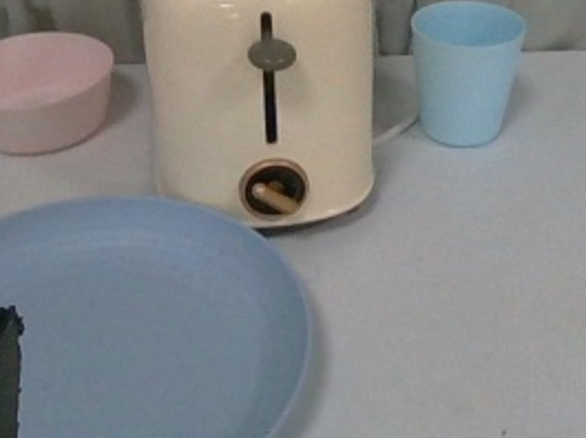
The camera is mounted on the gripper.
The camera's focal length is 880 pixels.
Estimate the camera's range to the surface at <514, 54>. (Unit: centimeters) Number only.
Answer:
57.3
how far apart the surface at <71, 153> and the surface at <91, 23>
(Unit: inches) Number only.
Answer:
4.9
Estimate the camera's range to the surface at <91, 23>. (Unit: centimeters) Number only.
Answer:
67.8
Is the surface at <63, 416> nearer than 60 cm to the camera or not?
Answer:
yes
